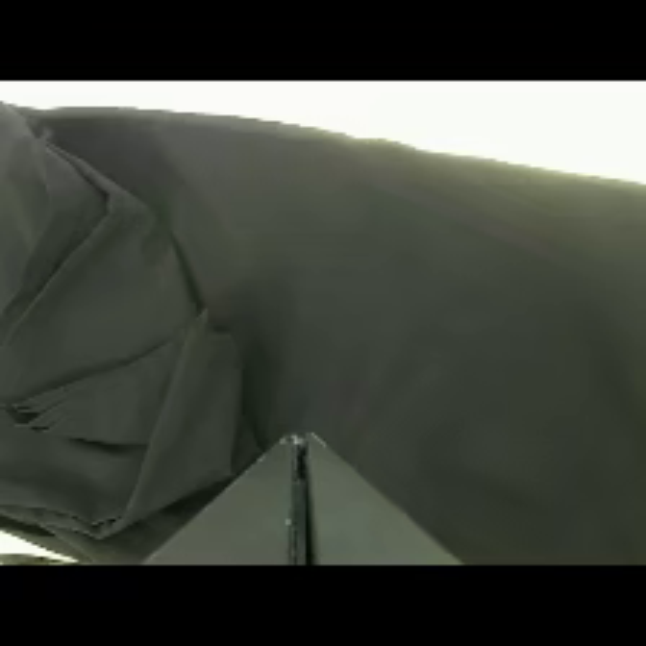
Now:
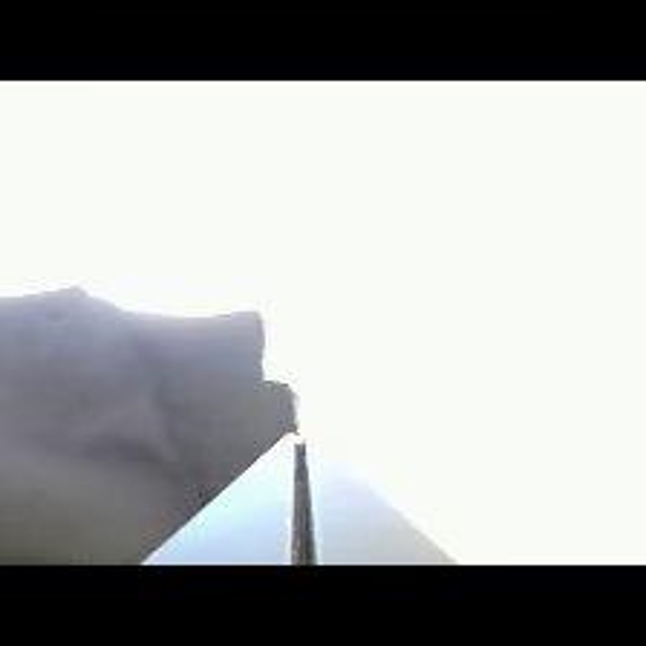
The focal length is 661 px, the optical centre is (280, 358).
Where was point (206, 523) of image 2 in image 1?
on the gripper
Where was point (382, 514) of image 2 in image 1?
on the gripper
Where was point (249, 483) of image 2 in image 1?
on the gripper
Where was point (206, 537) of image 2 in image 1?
on the gripper
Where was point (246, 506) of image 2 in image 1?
on the gripper
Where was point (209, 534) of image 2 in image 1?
on the gripper
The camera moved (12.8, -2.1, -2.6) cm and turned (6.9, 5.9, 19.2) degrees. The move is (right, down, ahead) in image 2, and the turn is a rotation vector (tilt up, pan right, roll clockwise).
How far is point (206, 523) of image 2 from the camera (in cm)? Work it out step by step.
Match in image 1: it moves with the camera, so can't triangulate
Estimated depth ≈ 11.5 cm
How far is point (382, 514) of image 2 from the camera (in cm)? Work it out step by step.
Match in image 1: it moves with the camera, so can't triangulate
Estimated depth ≈ 11.9 cm
